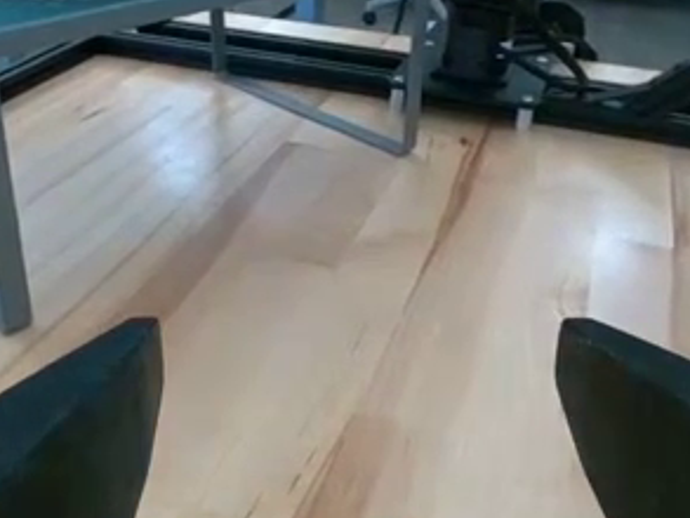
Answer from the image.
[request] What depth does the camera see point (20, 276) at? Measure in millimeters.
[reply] 365
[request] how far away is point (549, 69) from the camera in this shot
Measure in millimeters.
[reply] 662
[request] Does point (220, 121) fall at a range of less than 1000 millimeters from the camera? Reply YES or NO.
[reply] YES
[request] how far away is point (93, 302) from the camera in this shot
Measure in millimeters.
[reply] 406
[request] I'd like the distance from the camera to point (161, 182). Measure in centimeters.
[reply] 52.4
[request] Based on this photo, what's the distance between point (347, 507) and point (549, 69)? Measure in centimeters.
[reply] 47.5
